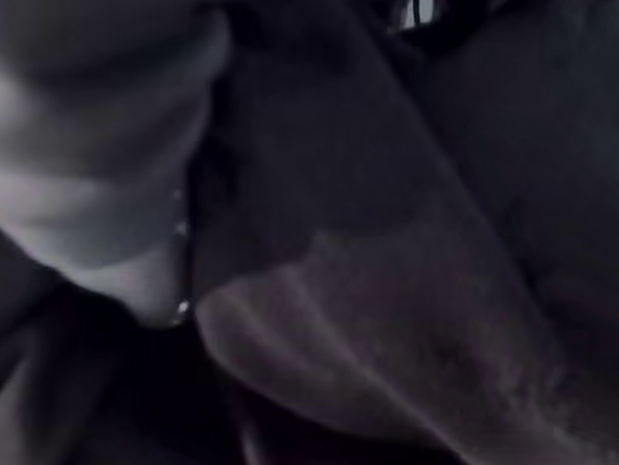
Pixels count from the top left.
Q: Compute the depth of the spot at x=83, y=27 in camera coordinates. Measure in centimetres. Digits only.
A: 5
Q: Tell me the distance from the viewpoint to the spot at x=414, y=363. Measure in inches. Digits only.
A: 2
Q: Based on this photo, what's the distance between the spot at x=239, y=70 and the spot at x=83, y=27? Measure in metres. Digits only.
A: 0.02
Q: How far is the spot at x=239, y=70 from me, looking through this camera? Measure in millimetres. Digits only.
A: 62
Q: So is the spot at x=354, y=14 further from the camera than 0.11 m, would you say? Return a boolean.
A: false
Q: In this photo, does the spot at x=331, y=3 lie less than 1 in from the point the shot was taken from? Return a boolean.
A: false
